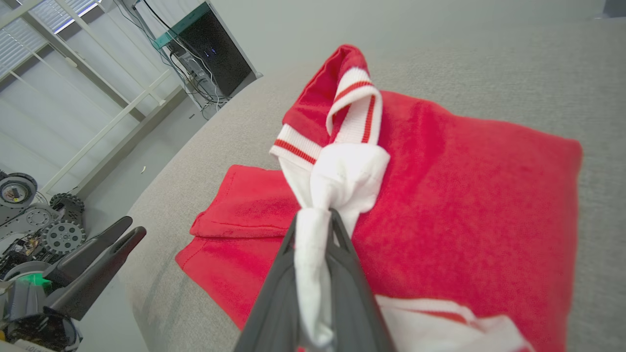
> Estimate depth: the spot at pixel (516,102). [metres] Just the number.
0.185
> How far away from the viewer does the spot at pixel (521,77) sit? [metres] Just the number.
0.198
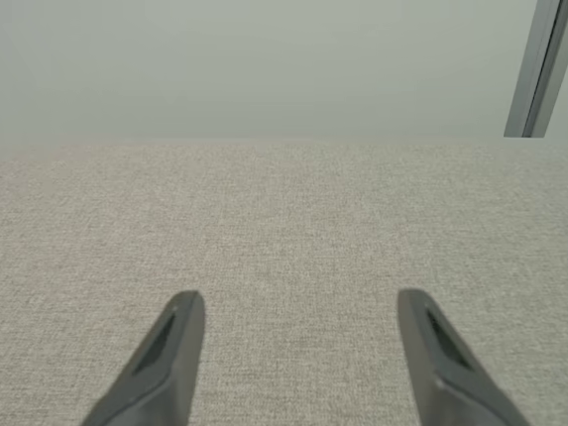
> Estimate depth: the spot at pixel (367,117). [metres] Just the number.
0.643
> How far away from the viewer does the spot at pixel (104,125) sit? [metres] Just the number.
0.652
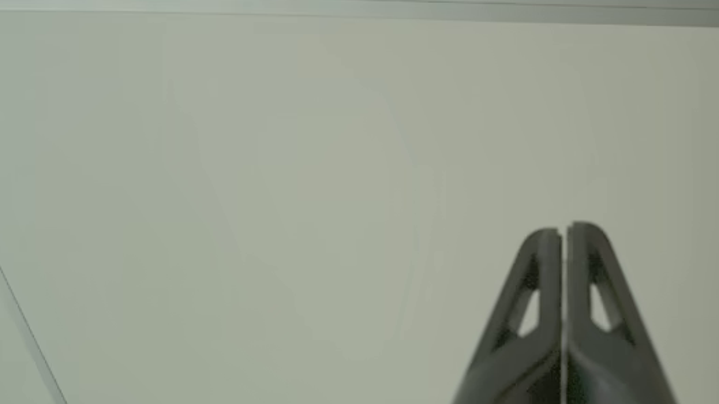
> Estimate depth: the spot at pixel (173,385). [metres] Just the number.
0.819
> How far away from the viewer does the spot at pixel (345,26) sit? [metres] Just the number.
0.536
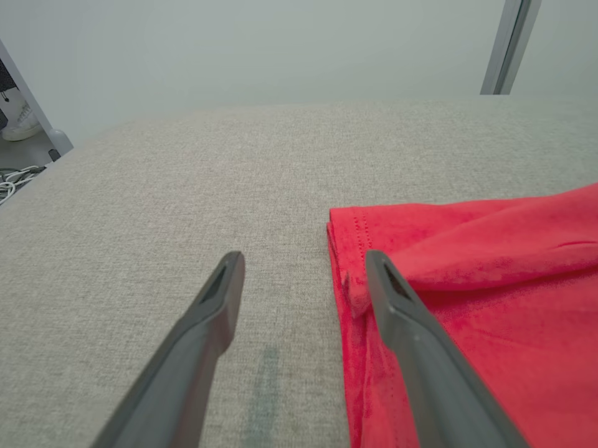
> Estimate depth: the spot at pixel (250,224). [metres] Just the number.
0.200
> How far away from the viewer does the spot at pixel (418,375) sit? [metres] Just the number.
0.067
